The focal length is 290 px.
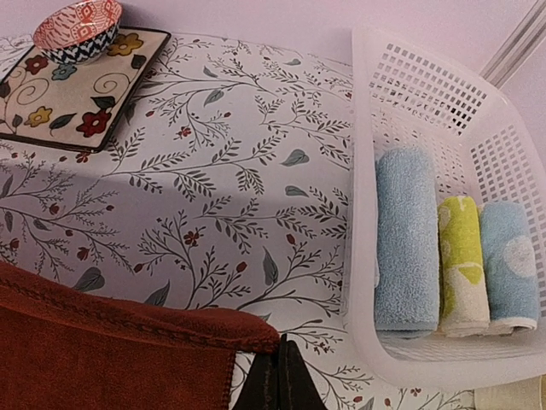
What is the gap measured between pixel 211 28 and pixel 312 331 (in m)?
0.394

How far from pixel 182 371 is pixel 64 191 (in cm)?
18.9

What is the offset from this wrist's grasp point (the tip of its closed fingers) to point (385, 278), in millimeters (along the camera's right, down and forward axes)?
(80, 3, 104)

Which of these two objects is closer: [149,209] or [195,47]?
[149,209]

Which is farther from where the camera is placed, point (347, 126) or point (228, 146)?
point (347, 126)

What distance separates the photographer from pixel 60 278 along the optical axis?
19.0 cm

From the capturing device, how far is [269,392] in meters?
0.063

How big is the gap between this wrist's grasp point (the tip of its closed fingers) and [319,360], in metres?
0.142

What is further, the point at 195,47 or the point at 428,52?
the point at 195,47

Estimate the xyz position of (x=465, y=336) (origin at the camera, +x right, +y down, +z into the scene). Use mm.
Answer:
(182, 127, 215)

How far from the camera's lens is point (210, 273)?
224mm

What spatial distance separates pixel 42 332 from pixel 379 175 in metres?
0.318

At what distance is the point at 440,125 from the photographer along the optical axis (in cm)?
35.4

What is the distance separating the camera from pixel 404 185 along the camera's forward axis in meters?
0.224

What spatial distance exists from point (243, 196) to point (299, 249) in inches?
2.71

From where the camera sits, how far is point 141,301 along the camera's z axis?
0.201 metres

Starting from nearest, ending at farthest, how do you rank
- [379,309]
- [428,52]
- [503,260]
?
[379,309] < [503,260] < [428,52]

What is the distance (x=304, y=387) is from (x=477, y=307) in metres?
0.211

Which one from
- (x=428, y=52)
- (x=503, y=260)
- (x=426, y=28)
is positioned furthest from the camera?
(x=426, y=28)

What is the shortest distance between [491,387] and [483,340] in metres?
0.053

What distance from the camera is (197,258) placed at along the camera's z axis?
0.227 m

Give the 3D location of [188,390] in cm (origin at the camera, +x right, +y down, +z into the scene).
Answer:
(-6.3, 13.7, 17.6)

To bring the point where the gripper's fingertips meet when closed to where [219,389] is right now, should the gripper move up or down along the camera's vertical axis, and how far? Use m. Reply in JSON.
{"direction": "down", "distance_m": 0.084}

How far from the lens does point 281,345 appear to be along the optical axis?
8.6cm

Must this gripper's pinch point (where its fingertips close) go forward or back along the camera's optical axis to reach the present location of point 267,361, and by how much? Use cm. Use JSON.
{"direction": "back", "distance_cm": 1.7}

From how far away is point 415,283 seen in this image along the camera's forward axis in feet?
0.608

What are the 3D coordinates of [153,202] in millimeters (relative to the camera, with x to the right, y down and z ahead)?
(-106, -1, 239)
